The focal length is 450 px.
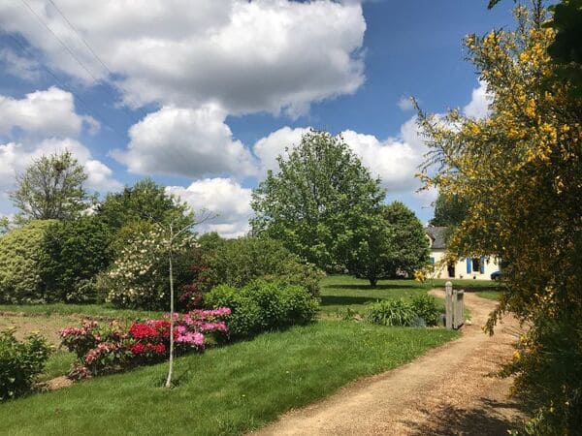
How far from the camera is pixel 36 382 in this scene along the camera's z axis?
8664mm

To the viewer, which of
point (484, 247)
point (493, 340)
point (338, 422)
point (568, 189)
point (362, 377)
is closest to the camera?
point (568, 189)

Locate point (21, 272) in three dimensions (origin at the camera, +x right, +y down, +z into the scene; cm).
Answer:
(-1333, 271, 2234)

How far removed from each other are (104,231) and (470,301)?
1862 centimetres

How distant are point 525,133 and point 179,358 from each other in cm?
841

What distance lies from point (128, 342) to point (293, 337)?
392 centimetres

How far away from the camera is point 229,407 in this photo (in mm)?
6746

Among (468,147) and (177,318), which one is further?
(177,318)

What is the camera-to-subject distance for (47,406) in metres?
7.19

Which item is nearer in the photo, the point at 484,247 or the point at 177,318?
the point at 484,247

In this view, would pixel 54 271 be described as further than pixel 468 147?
Yes

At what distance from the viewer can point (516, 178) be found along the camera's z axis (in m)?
3.87

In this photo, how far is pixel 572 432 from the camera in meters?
3.05

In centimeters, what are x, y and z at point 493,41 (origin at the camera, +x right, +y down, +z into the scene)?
(259, -227, 577)

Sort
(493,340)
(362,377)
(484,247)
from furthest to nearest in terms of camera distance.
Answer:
(493,340), (362,377), (484,247)

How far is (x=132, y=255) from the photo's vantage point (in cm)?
1783

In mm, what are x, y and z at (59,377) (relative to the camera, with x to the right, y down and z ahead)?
(-4765, 3286, 9289)

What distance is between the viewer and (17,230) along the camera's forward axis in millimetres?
24406

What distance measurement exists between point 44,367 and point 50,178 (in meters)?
34.4

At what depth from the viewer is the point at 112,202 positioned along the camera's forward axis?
42.9 metres

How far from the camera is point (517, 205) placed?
3.70 m

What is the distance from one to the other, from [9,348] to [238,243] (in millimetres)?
9340

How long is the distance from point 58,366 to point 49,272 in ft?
47.1
